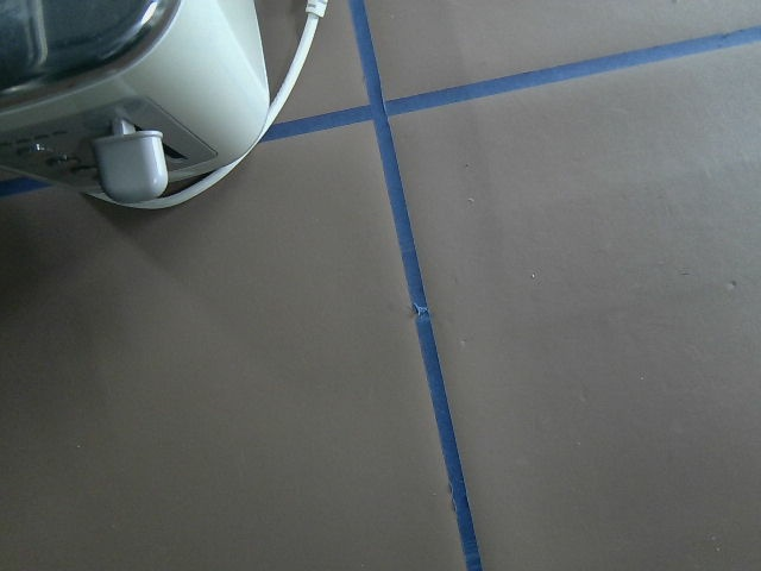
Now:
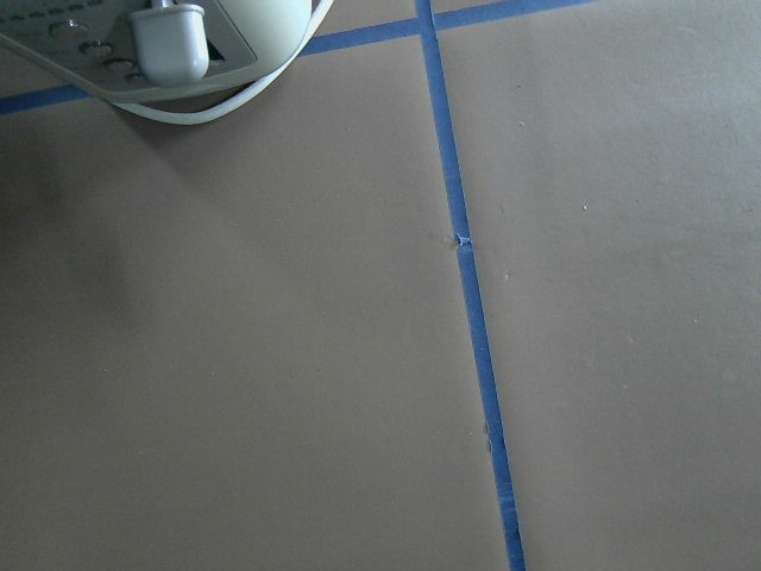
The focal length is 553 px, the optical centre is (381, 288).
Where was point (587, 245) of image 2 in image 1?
[537, 311]
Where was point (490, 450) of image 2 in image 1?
[454, 510]
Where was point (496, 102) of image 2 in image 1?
[446, 181]
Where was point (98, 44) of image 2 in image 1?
[64, 159]
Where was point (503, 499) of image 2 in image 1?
[468, 556]
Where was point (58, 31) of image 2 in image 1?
[26, 153]
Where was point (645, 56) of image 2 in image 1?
[581, 135]
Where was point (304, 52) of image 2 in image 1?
[265, 139]
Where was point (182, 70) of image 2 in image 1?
[142, 189]
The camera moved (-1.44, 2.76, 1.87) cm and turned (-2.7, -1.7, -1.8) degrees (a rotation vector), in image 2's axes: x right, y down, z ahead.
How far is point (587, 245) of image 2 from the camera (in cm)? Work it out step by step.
Match in image 1: (537, 311)
Lens distortion: small
Corrected for the turn = (537, 311) rotated by (2.7, 1.7, 1.8) degrees = (554, 290)
Parallax in y = 290 - 245 = 45 px
Pixels from centre = 290 - 288 = 2 px
Depth = (focal length * move down - pixels from centre * move ahead) / parallax = (553 * 2.76 - 2 * 1.87) / 45 = (1526.28 - 3.74) / 45 = 1522.54 / 45 = 33.8 cm
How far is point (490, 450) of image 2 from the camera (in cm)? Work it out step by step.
Match in image 1: (454, 510)
Lens distortion: small
Corrected for the turn = (454, 510) rotated by (2.7, 1.7, 1.8) degrees = (463, 484)
Parallax in y = 484 - 450 = 34 px
Pixels from centre = 484 - 288 = 196 px
Depth = (focal length * move down - pixels from centre * move ahead) / parallax = (553 * 2.76 - 196 * 1.87) / 34 = (1526.28 - 366.52) / 34 = 1159.76 / 34 = 34.1 cm
